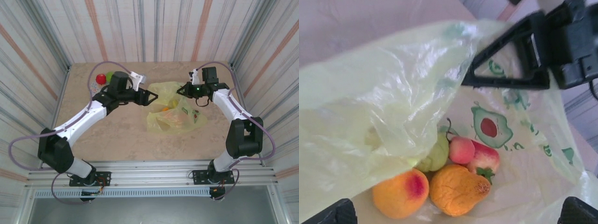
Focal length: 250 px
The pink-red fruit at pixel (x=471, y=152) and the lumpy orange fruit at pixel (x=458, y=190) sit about 6 cm from each other.
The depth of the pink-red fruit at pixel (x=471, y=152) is 36 cm.
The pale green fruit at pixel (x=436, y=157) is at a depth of 33 cm.
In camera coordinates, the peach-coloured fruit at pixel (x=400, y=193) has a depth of 29 cm.
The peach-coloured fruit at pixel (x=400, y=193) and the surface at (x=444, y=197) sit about 6 cm from each other.
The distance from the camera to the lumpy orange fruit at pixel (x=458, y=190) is 32 cm.
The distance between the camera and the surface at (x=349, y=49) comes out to 42 cm.
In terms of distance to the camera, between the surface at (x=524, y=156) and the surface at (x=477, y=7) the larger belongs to the surface at (x=477, y=7).
